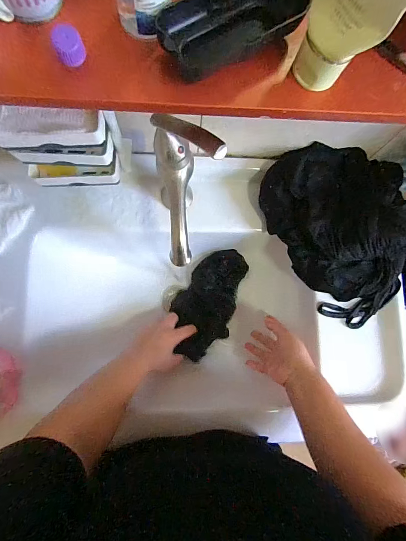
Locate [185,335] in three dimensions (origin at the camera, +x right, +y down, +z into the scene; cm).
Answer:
(-3.4, 12.6, 54.9)

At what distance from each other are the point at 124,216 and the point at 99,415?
1.017ft

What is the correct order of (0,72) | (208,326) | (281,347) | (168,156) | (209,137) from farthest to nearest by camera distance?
(208,326)
(281,347)
(168,156)
(209,137)
(0,72)

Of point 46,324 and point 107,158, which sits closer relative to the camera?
point 107,158

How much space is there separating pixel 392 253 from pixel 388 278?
0.140 feet

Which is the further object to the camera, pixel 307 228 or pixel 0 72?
pixel 307 228

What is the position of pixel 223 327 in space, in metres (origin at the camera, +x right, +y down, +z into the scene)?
(0.042, 0.118, 0.592)

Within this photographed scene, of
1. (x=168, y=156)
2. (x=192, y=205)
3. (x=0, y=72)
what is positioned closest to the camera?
(x=0, y=72)

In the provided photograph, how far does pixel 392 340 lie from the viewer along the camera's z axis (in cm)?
49.2

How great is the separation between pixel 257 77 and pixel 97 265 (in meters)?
0.43

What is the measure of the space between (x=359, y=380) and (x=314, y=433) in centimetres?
17.0

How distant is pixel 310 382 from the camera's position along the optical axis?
1.371ft

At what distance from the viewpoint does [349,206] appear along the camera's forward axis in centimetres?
45.0

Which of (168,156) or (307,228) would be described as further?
(307,228)

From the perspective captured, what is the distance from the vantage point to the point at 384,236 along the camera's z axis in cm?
44.7

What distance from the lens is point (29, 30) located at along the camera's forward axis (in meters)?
0.23

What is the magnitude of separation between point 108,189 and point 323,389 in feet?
1.53

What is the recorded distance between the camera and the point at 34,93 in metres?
0.22

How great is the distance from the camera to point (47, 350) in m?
0.49

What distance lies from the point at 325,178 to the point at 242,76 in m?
0.26

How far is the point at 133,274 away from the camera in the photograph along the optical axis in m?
0.60

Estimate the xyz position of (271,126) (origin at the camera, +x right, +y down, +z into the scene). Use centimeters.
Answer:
(11.0, -23.0, 48.6)

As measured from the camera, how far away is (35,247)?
489mm
